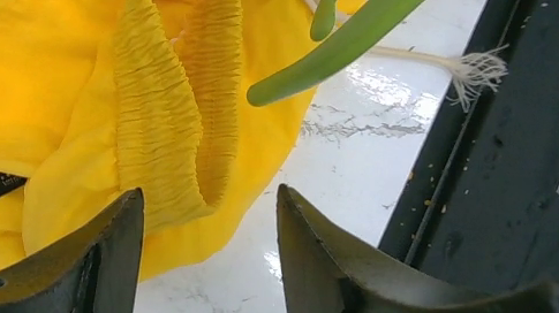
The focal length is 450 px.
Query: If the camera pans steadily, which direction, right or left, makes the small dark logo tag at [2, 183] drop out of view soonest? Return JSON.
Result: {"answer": "right"}
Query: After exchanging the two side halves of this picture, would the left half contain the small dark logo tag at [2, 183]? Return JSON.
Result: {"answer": "no"}
